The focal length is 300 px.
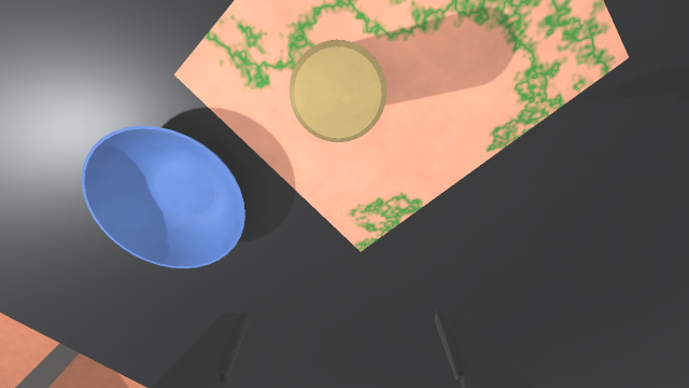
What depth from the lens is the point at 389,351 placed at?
47.9cm

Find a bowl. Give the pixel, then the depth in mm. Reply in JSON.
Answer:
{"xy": [163, 196], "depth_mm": 359}

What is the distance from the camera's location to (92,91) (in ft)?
1.023

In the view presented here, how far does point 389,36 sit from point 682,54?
29.5 cm

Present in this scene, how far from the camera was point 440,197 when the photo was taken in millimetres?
363

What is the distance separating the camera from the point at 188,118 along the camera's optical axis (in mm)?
323

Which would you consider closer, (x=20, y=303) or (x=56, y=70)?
(x=56, y=70)

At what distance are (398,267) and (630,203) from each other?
0.296m

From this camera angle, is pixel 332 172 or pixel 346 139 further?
pixel 332 172

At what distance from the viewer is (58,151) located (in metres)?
0.340

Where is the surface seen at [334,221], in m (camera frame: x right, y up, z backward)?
(-0.013, -0.035, -0.377)

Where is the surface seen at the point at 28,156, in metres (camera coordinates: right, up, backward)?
(-0.366, 0.043, -0.342)

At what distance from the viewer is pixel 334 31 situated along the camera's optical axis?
0.945 ft

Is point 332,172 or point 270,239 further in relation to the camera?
point 270,239

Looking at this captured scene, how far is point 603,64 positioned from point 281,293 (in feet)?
1.531

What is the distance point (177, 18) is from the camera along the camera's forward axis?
284mm

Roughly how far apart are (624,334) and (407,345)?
1.109 feet

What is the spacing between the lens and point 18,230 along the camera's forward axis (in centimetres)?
38.4

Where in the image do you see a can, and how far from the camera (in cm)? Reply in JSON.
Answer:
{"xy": [337, 91], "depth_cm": 19.5}
